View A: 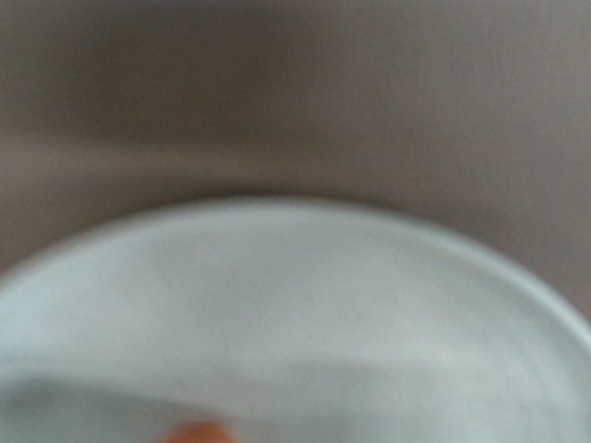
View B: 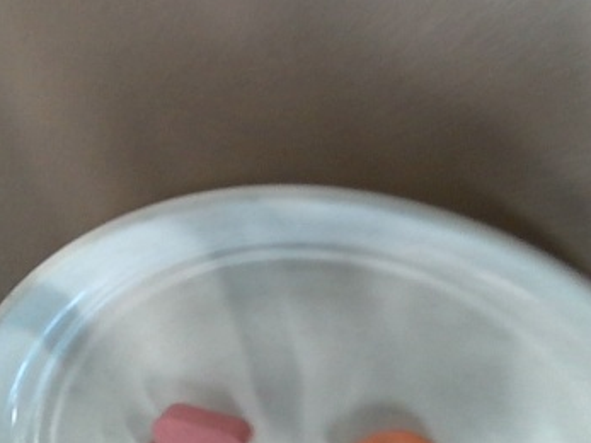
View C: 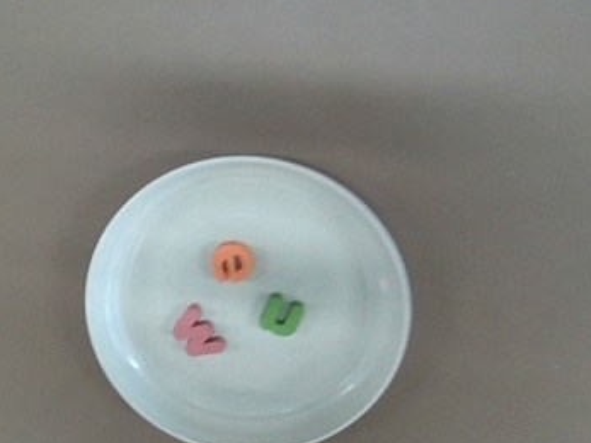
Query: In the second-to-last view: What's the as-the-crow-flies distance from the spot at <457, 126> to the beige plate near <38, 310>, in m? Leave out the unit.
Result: 0.107
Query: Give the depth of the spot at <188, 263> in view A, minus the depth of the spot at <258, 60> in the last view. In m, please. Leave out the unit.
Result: -0.233
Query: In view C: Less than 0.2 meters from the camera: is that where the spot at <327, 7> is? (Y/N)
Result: N
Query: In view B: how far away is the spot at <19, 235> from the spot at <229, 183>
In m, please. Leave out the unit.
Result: 0.063
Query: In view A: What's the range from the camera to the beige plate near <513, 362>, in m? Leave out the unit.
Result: 0.168
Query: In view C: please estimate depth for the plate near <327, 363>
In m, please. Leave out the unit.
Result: 0.426
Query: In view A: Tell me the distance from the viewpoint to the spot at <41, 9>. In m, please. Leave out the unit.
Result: 0.138
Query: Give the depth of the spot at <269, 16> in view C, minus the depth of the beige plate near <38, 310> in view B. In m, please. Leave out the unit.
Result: 0.220
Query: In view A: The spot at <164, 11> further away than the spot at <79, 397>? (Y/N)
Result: N
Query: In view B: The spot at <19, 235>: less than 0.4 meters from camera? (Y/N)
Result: Y
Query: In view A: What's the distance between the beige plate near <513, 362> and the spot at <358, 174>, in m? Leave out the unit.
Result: 0.062
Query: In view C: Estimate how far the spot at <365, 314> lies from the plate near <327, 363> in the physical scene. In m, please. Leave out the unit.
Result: 0.042
